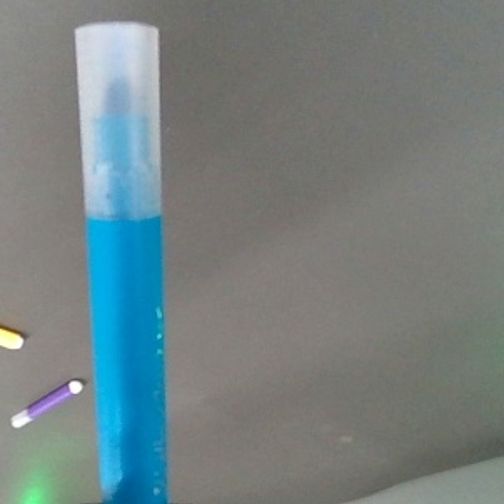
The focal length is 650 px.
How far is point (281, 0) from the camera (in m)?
0.37
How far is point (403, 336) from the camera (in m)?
0.62
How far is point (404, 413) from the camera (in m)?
0.74
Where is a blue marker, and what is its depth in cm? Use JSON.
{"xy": [117, 55], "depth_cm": 12.0}
